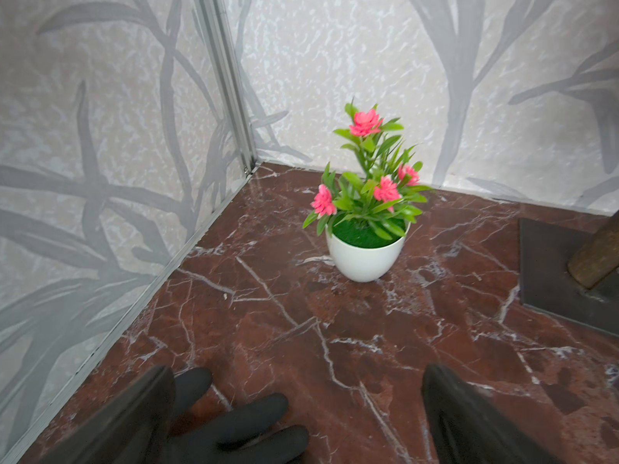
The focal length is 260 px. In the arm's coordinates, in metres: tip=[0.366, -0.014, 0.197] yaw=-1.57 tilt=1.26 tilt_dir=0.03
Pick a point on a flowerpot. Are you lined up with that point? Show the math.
Flowerpot: pixel (364, 257)
Spot straight below the gripper: (316, 456)
Gap right in the picture ≈ 0.061 m
Gap up in the picture ≈ 0.147 m
Picture right, in the arm's axes = (cos(yaw), sin(yaw)) = (cos(-1.57), sin(-1.57)) = (0.001, -1.000)
Picture up, in the arm's axes = (-sin(yaw), cos(yaw)) = (1.000, 0.001)
Move = gap right · picture right + gap up · picture up = 0.061 · (0.001, -1.000) + 0.147 · (1.000, 0.001) = (0.147, -0.061) m
Target = tip + move = (0.366, -0.014) + (0.147, -0.061) = (0.513, -0.075) m
Length of the move = √(0.147² + (-0.061)²) = 0.159 m
Lined up (within 0.02 m)? 0.159 ≥ 0.02, so no
